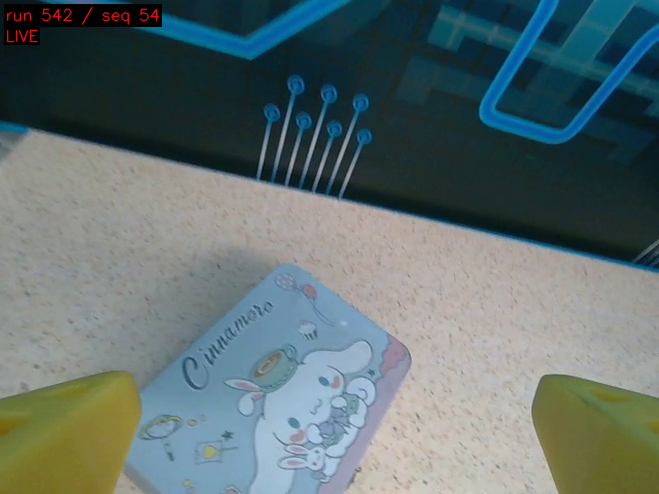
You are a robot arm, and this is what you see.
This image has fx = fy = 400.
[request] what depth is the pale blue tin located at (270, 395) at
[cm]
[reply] The pale blue tin located at (270, 395) lies at roughly 25.5 centimeters from the camera.
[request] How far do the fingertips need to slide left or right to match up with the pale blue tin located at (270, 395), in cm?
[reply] The arm's lateral step to align the jaws with the pale blue tin located at (270, 395) is 4.1 centimeters to the left.
